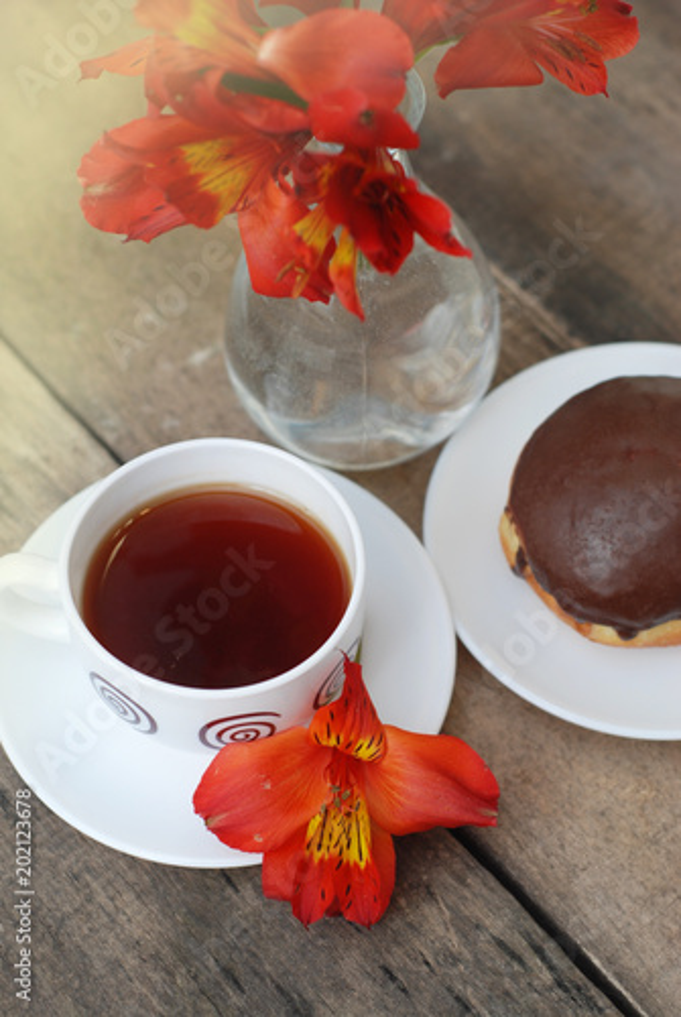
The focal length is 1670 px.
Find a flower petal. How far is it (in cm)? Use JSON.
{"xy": [334, 865], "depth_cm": 46.6}
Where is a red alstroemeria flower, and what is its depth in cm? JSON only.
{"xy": [340, 804], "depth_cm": 47.1}
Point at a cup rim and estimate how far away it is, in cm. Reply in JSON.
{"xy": [214, 690], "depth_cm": 45.0}
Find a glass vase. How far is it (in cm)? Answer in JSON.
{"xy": [368, 359], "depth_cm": 53.0}
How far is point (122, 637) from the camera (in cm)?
47.7
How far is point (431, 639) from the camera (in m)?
0.513
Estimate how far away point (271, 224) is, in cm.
42.0
